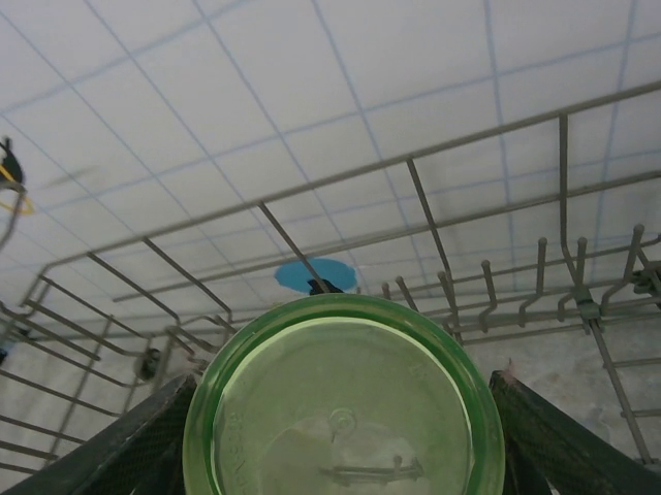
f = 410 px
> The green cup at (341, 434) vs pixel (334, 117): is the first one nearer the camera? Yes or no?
yes
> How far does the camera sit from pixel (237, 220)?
The depth is 36 cm.
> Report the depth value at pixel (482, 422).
Estimated at 8 cm.
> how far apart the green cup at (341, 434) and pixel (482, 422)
I'd say 3 cm.
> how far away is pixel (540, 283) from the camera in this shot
Close to 32 cm.
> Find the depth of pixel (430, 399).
Close to 8 cm.
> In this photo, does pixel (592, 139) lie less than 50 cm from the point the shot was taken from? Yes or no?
yes
